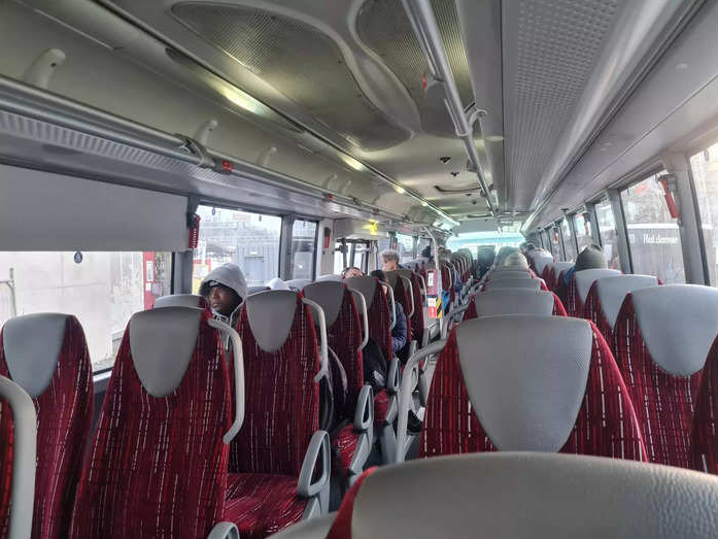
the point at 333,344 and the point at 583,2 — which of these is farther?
the point at 333,344

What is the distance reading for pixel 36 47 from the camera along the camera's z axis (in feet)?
8.57

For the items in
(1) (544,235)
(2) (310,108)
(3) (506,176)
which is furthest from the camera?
(1) (544,235)

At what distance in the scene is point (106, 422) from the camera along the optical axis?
6.61 feet

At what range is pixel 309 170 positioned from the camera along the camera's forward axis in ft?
20.8

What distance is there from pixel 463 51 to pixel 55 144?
9.40 ft

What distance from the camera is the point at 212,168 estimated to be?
3714 mm

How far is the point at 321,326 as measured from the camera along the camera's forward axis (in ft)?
9.28

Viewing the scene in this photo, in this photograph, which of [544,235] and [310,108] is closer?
[310,108]

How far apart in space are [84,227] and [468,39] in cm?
318

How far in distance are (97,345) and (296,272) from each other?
14.8 feet

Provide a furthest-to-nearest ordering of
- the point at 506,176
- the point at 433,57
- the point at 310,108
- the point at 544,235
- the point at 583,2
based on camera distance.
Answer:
the point at 544,235, the point at 506,176, the point at 310,108, the point at 433,57, the point at 583,2

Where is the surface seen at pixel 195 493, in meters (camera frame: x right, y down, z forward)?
(-0.64, 0.87, 1.89)

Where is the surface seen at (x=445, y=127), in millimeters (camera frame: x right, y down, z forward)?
(947, -1554, 5315)

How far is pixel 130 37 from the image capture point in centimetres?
280

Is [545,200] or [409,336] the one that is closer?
[409,336]

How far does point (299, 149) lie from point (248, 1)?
298 centimetres

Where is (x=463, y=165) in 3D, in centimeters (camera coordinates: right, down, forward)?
(172, -172, 804)

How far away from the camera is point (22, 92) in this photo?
7.08ft

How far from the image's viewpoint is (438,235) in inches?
778

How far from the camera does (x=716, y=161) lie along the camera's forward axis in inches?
179

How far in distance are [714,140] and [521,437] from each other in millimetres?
4397

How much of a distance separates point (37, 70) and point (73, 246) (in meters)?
1.54
